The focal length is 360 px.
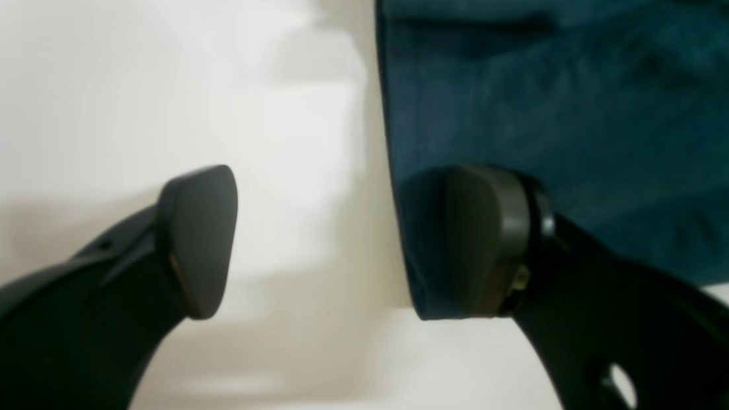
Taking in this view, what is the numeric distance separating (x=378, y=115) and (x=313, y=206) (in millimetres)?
44

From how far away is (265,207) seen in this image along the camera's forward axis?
5.85 inches

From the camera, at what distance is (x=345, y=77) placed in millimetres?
129

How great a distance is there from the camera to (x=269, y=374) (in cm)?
16.5

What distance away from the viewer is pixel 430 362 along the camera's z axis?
143mm

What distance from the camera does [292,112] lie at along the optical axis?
0.137m

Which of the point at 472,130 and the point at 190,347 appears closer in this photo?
the point at 472,130

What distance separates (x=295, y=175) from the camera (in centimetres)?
14.2

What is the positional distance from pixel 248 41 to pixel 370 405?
158 millimetres

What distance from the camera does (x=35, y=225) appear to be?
164 millimetres

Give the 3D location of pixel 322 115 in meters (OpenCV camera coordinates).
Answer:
(-0.016, -0.033, 0.134)

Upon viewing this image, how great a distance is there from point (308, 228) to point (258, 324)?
5.4 centimetres

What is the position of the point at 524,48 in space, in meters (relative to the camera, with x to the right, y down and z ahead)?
(0.052, -0.051, 0.120)

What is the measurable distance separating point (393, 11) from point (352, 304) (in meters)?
0.109

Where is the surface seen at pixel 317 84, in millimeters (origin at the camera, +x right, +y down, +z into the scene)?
(-18, -45, 132)

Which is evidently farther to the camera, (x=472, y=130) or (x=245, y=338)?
(x=245, y=338)

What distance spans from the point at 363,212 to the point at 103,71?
127mm

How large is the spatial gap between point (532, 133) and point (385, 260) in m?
0.068

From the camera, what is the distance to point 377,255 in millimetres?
140

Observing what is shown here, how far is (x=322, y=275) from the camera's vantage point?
0.149 m
